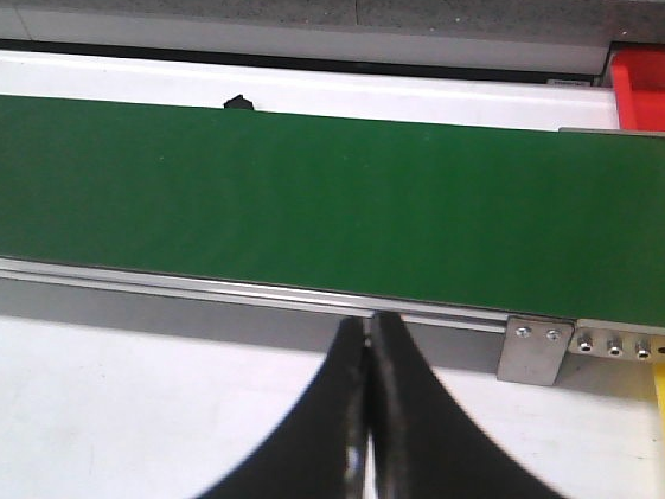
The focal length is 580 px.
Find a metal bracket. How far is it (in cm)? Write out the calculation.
Location: (536, 341)
Opposite edges: (503, 345), (563, 355)
Apparent span = √((563 − 503)² + (355 − 345)²) = 61 px
Actual span ≈ 3.2 cm
Distance from the camera = focal length × actual span ÷ apparent span = 580 × 3.2 ÷ 61 = 30.4 cm
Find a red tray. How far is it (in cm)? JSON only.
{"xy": [663, 84], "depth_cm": 51.8}
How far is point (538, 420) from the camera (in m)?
0.33
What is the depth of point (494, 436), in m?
0.33
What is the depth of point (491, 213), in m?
0.35
